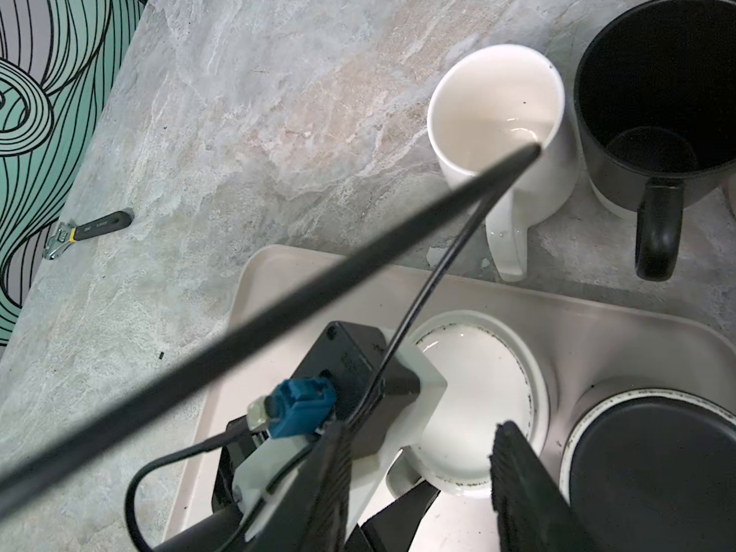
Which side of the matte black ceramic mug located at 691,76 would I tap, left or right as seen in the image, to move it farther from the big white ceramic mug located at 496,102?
left

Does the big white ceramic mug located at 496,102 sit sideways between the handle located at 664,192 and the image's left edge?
yes

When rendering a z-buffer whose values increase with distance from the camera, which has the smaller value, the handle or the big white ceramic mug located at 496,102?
the handle

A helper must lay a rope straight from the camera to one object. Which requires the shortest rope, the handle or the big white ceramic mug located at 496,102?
the handle

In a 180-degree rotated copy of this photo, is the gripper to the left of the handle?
no

